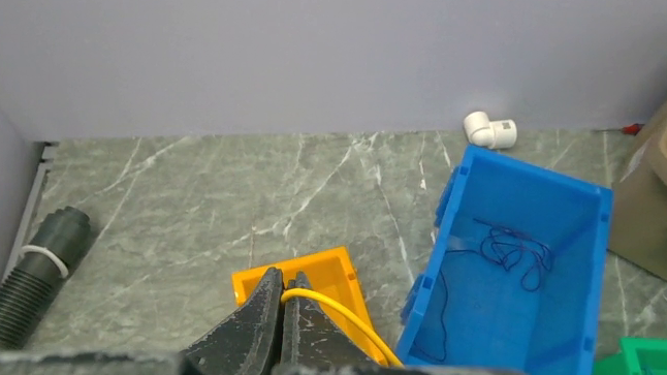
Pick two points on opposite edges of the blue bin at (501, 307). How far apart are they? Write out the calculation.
True span ≈ 15.0 cm
Edge pixels: (432, 252), (598, 308)
Apparent span = √((598 − 432)² + (308 − 252)²) = 175 px
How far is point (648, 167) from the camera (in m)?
0.43
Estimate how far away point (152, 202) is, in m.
0.58
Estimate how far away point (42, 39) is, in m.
0.50
